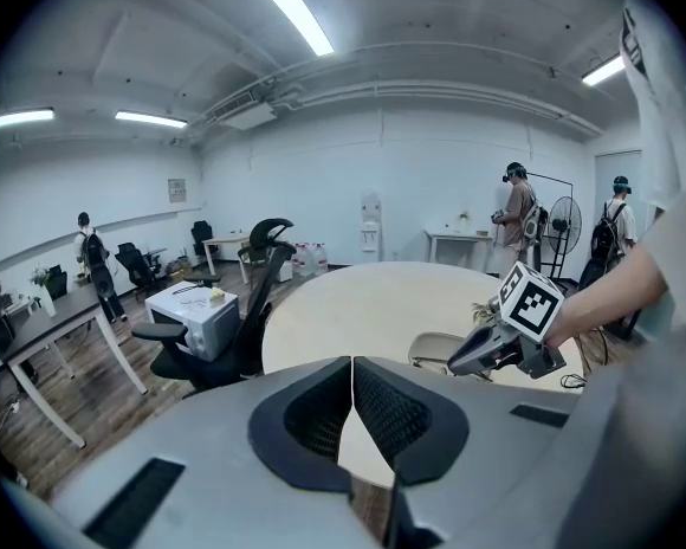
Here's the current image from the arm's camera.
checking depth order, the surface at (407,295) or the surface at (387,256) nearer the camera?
the surface at (407,295)

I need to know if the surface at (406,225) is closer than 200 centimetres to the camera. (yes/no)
no

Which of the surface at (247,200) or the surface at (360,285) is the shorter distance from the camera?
the surface at (360,285)

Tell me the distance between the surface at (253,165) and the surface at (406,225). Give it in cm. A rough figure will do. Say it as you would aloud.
three hundred eight centimetres

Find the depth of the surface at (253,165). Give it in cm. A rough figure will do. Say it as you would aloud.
two hundred ninety-six centimetres

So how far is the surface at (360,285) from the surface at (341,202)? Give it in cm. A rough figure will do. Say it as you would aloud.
two hundred thirty-nine centimetres

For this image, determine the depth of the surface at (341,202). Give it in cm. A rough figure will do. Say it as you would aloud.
two hundred seventy-nine centimetres

